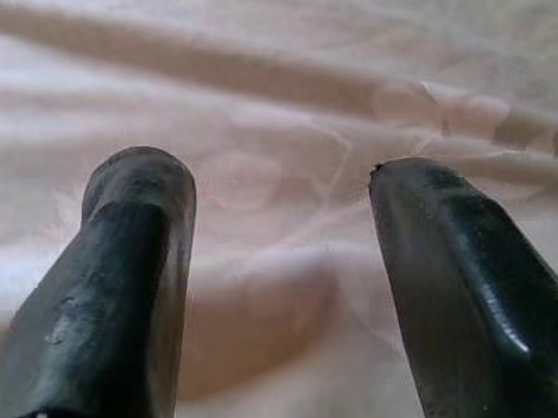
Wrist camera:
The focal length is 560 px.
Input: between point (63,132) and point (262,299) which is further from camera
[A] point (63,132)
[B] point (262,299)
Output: [A]
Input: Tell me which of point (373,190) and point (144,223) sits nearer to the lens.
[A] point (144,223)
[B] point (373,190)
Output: [A]
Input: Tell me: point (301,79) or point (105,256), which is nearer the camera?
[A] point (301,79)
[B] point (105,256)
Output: [B]
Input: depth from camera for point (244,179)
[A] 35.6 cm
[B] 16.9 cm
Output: [B]
